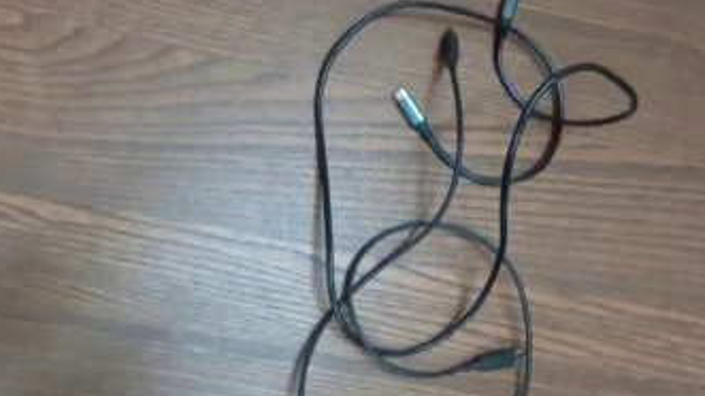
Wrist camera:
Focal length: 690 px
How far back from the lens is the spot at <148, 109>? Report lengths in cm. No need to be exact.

47

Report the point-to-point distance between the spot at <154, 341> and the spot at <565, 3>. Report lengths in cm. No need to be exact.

41

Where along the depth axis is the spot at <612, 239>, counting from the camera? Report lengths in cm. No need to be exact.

57

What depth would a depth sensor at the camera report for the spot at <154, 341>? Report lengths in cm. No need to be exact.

45

